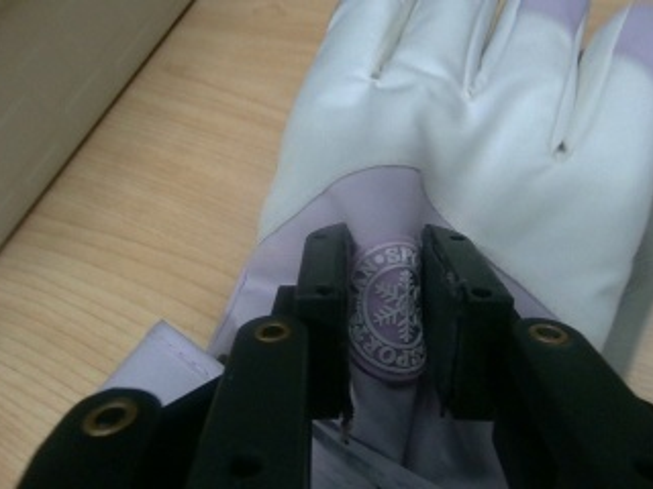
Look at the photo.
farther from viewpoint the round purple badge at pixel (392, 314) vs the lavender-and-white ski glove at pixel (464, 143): lavender-and-white ski glove
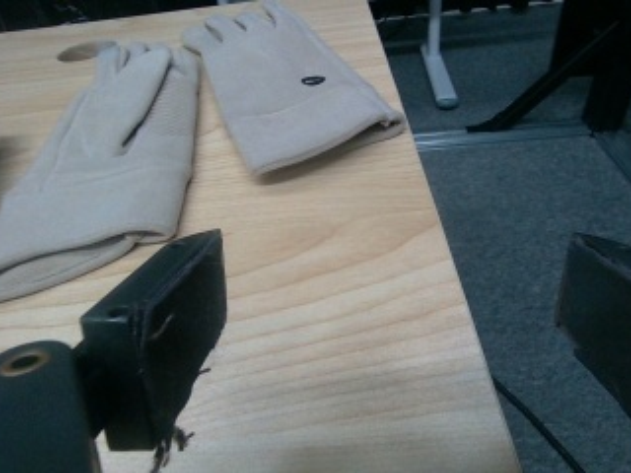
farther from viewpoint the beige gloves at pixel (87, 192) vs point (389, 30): point (389, 30)
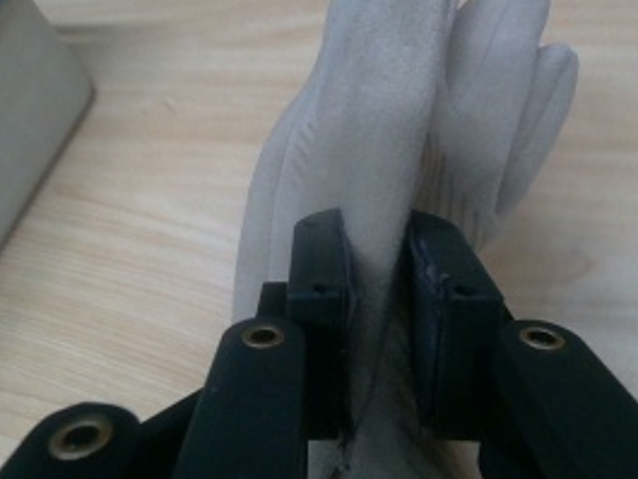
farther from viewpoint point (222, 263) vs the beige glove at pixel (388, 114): point (222, 263)
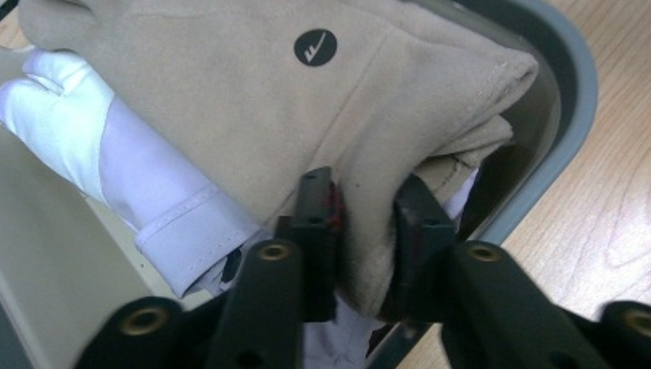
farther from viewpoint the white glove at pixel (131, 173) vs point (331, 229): white glove at pixel (131, 173)
